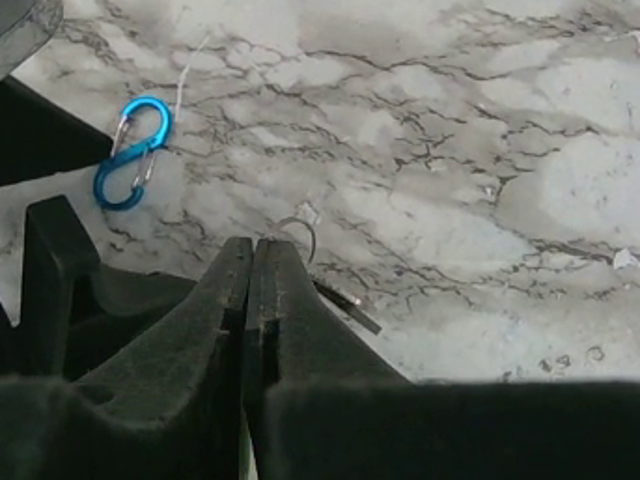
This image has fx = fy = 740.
For this image, determine the depth of the surface at (211, 8). Answer in centimeters. -> approximately 32 cm
Camera distance of the surface at (390, 2)? Answer in centimeters. -> approximately 31 cm
Estimate the camera's range to the surface at (510, 28). Answer in centimeters. -> approximately 30 cm
Can you tell how far the surface at (458, 305) is from the camera? Answer in centimeters. -> approximately 29 cm
From the surface at (211, 8), how far is the surface at (461, 81)? Answer in centimeters. -> approximately 12 cm
What distance is the surface at (583, 327) from the camera at? Answer in centimeters. -> approximately 28 cm
depth from camera for the surface at (476, 109)
Answer in centimeters. -> approximately 30 cm
What distance separates the surface at (461, 81) from the camera? Answer in centimeters. -> approximately 30 cm
